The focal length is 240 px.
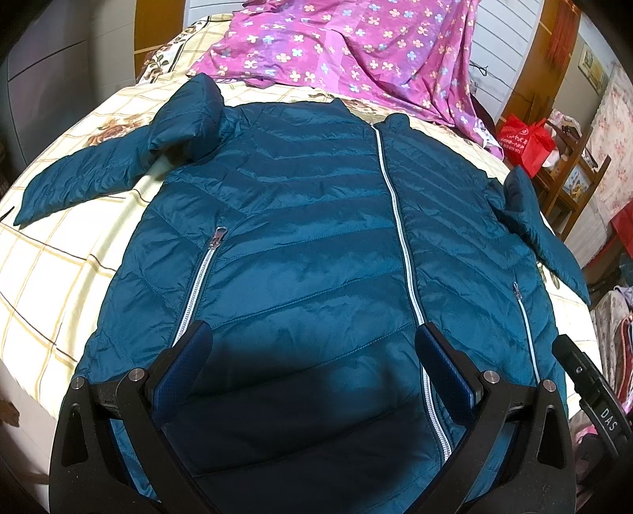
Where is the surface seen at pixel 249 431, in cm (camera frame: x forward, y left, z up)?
(11.0, 3.7, -9.8)

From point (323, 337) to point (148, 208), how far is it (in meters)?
0.197

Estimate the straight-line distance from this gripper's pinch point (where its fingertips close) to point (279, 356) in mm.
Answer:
37

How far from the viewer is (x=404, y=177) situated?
1.068 feet

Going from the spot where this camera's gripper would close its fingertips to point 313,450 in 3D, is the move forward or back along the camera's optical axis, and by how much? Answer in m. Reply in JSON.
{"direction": "back", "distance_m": 0.025}

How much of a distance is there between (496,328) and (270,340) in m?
0.209

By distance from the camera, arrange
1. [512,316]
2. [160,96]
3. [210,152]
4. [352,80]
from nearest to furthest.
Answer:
1. [512,316]
2. [210,152]
3. [160,96]
4. [352,80]

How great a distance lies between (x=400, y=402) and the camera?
0.131 metres

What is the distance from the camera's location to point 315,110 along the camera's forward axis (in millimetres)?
388

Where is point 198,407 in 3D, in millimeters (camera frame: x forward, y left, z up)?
(114, 69, -89)

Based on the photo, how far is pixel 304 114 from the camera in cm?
37.6

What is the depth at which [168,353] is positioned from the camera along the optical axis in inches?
3.00

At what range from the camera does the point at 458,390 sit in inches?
2.52

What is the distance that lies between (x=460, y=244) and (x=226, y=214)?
25.0 cm

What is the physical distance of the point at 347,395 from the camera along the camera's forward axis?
0.433ft

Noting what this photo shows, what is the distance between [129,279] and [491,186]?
584 mm

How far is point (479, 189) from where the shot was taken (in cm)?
37.2

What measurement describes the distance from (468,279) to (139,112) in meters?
0.695

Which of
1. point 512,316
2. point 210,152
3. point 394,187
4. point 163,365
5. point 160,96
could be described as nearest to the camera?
point 163,365

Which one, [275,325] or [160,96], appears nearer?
[275,325]

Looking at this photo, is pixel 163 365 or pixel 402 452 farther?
pixel 402 452

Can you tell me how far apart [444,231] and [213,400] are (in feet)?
0.902

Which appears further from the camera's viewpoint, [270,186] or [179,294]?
[270,186]

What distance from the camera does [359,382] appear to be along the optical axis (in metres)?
0.138

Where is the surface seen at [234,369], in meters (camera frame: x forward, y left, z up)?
(0.134, 0.049, -0.068)

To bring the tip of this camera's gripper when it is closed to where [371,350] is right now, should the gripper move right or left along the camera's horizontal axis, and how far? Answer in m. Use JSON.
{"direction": "right", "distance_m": 0.039}

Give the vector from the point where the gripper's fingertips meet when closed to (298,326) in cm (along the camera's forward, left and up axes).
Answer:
(2.7, 1.0, -1.0)
